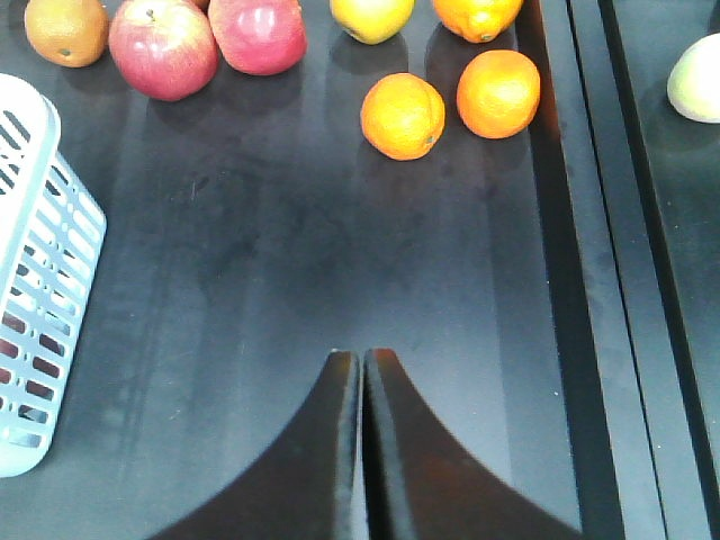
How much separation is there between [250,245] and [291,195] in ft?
0.203

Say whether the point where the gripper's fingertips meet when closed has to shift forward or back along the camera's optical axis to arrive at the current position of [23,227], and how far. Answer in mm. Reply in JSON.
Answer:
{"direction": "forward", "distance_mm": 230}

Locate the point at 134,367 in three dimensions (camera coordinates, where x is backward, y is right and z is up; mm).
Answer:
(-449, -181, -91)

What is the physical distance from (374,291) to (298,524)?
412 millimetres

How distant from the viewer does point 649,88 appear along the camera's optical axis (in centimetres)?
55.2

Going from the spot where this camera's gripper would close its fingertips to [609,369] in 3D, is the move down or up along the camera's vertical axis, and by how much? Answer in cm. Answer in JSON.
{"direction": "down", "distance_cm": 4.8}

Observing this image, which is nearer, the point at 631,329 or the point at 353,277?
the point at 631,329

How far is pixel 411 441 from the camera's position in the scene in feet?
0.267

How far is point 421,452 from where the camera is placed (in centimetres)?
7.8

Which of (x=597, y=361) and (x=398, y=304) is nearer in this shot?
(x=597, y=361)

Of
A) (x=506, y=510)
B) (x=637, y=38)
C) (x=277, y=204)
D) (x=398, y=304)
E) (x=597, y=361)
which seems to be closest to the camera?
(x=506, y=510)

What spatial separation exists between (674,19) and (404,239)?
38.4 centimetres

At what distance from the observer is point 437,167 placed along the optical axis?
1.712 ft

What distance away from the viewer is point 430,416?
90mm

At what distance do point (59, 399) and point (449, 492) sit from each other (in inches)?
17.18

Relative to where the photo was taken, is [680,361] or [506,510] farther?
[680,361]

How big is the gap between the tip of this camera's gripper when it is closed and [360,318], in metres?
0.343

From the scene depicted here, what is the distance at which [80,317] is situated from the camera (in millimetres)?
453

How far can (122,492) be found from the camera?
410 millimetres

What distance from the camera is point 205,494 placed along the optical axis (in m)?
0.409

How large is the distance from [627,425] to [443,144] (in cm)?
28.8

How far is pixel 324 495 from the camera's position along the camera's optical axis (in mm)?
67

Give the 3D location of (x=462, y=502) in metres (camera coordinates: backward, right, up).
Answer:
(-0.066, 0.012, -0.029)

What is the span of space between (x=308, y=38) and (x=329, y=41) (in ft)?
0.072

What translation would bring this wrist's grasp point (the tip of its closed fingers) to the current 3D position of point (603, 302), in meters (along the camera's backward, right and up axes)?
(-0.277, 0.171, -0.004)

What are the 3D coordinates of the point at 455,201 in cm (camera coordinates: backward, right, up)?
(-50.6, 8.6, 4.7)

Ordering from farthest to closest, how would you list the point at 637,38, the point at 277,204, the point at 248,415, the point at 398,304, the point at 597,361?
the point at 637,38
the point at 277,204
the point at 398,304
the point at 248,415
the point at 597,361
